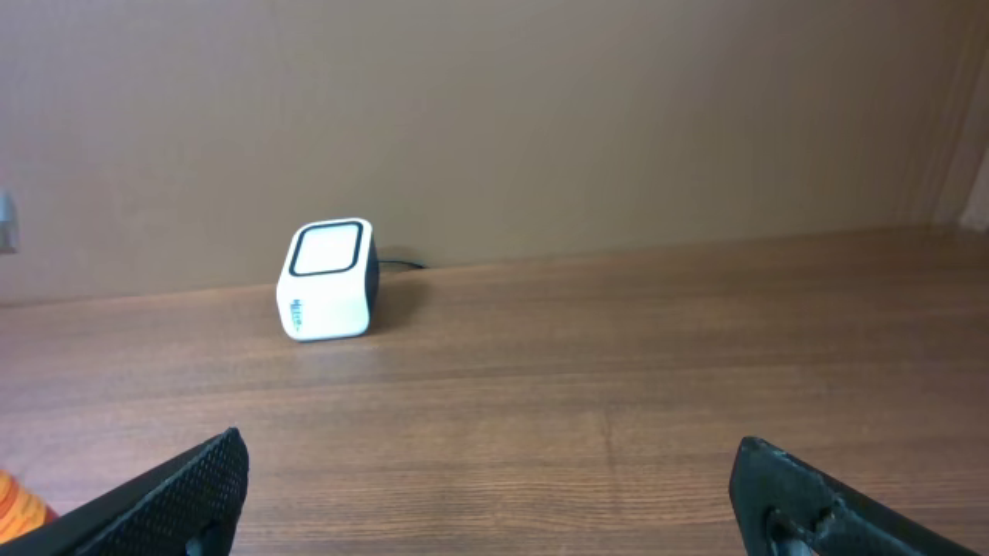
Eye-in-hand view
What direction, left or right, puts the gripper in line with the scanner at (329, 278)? Left
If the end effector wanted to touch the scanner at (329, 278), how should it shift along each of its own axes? Left by 160mm, down by 136mm, forward by 375mm
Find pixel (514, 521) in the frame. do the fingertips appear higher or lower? Higher
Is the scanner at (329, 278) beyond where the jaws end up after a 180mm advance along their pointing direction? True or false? True
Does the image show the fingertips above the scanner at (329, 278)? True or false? False
